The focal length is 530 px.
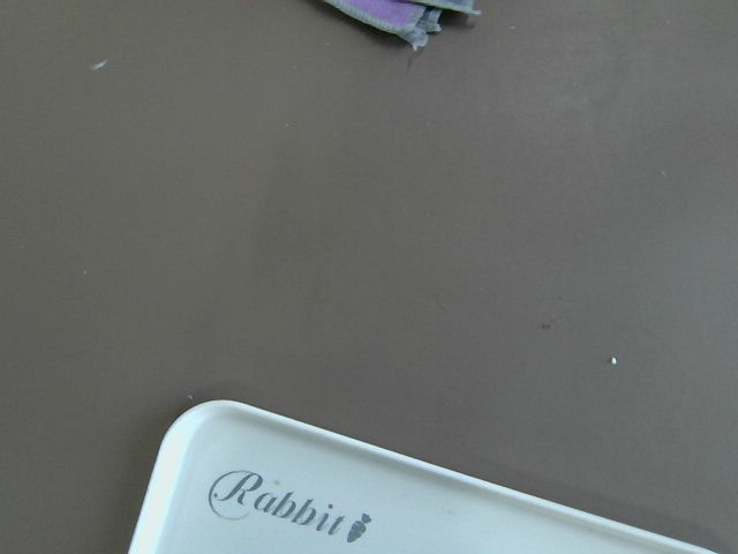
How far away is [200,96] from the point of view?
12.37 inches

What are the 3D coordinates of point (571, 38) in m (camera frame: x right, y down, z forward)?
(0.111, -0.130, 0.294)

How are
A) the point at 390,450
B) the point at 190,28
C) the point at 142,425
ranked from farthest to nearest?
the point at 190,28
the point at 142,425
the point at 390,450

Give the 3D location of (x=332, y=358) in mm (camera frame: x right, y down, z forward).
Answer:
(-21, 45, 291)

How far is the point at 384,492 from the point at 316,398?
0.06 m

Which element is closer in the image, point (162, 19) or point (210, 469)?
point (210, 469)

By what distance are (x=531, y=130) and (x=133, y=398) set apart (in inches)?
10.50

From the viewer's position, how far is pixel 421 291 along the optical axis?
28.9 cm

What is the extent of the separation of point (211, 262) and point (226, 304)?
25mm

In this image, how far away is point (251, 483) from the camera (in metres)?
0.29

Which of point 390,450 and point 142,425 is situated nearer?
point 390,450

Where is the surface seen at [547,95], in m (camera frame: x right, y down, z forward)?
(0.097, -0.099, 0.292)

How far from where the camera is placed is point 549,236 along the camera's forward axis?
28.4 cm

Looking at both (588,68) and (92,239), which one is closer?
(588,68)

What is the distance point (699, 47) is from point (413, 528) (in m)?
0.30

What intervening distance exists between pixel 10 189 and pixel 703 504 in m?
0.42

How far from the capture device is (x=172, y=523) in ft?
0.94

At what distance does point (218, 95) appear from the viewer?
1.027 feet

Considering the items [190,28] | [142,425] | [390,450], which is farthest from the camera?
[190,28]

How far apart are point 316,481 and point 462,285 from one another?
0.427ft

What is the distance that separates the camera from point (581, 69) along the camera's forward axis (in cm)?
29.1

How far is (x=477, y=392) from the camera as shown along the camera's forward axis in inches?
11.04

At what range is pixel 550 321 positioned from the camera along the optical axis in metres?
0.28
